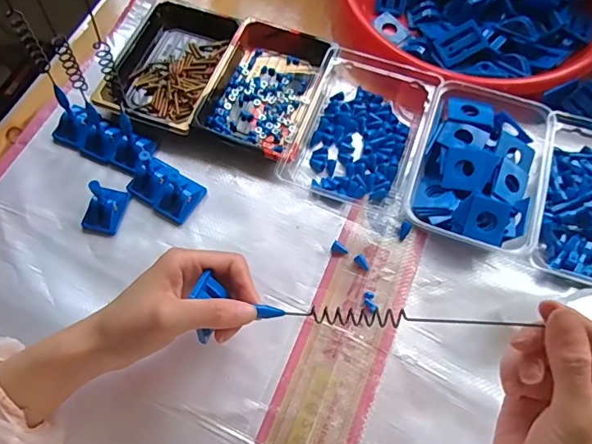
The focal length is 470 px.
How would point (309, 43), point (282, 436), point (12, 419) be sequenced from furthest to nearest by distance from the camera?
point (309, 43) → point (282, 436) → point (12, 419)

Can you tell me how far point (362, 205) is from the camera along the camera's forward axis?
1.499ft

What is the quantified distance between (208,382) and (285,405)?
6.5cm

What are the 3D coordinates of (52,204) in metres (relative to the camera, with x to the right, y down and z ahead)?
(-0.235, -0.016, 0.436)

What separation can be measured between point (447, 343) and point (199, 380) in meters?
0.210

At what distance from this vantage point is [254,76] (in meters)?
0.517

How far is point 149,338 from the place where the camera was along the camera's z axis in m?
0.293

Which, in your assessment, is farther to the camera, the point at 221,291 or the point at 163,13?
the point at 163,13

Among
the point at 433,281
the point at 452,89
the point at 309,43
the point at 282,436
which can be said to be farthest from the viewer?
the point at 309,43

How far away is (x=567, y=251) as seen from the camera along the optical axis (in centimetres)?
43.4

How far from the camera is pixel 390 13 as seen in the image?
0.570 metres

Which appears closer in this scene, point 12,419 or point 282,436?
point 12,419

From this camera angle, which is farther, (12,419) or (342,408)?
(342,408)

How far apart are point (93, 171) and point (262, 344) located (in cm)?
24.1

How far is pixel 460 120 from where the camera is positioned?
1.565 feet

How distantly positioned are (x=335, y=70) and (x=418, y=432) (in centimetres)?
37.2

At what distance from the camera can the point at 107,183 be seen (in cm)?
45.6

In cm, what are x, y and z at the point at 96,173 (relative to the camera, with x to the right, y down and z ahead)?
(-20.1, -4.8, 45.7)

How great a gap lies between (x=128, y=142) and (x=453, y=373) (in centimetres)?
36.2

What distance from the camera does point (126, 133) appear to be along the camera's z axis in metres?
0.443

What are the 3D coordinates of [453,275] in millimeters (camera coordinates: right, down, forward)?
(140, 49, 435)

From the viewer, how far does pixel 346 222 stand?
450 mm

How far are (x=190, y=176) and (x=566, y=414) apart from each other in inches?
13.86
